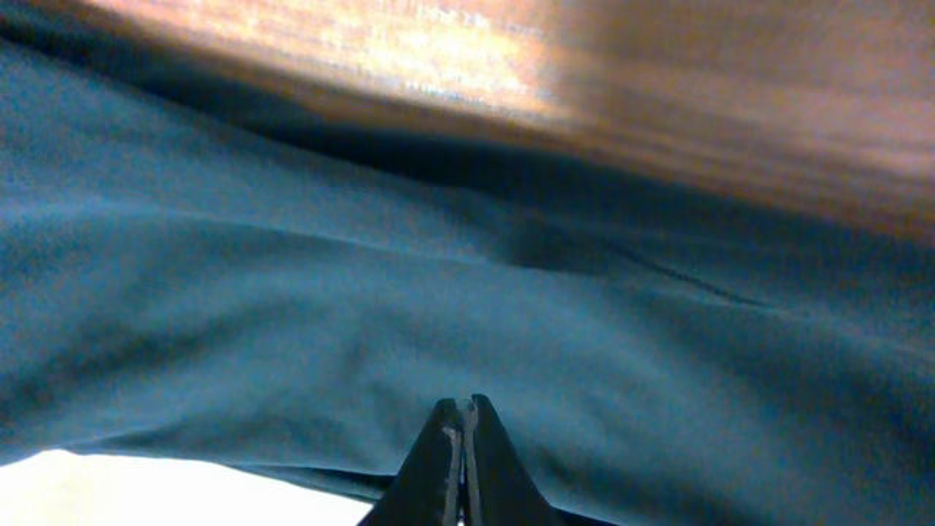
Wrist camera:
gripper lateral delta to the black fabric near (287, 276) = Left by 0.06 meters.
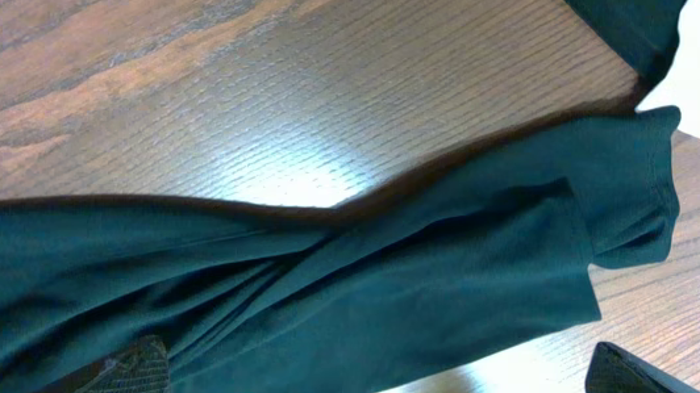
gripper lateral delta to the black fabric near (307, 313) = Left by 0.05 meters.
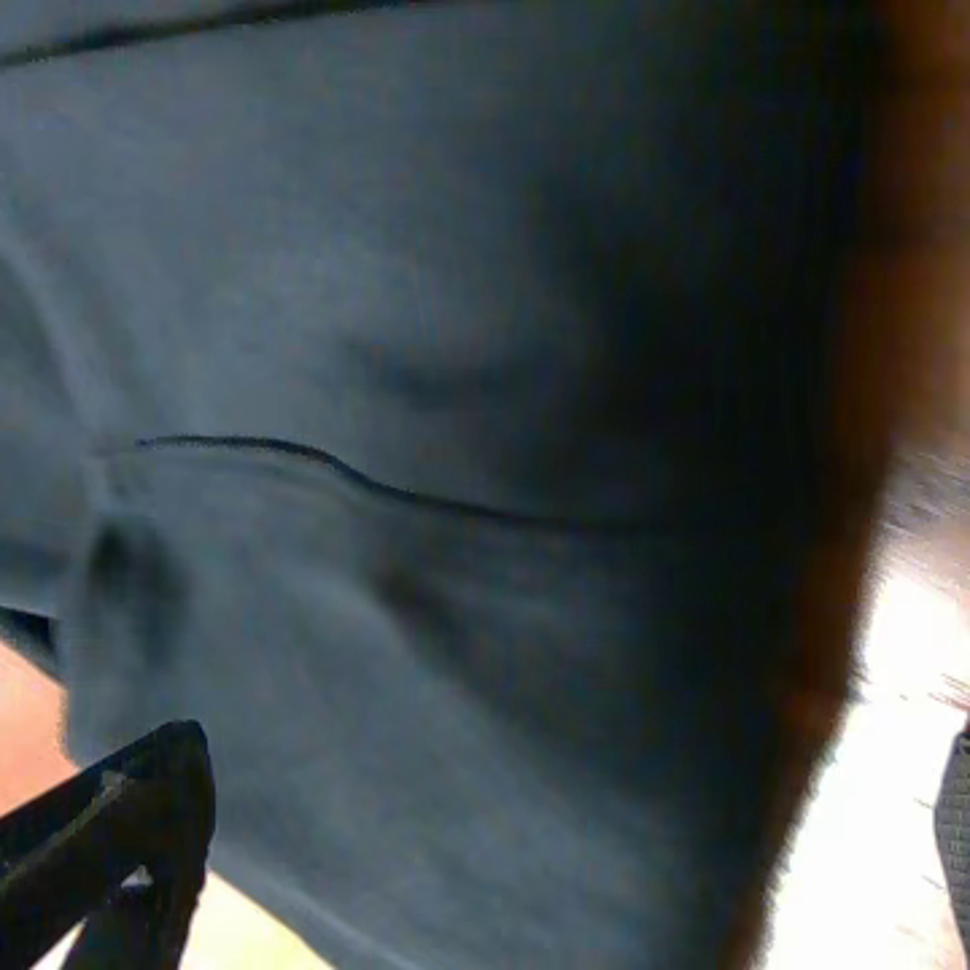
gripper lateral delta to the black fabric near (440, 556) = Left by 0.02 meters.
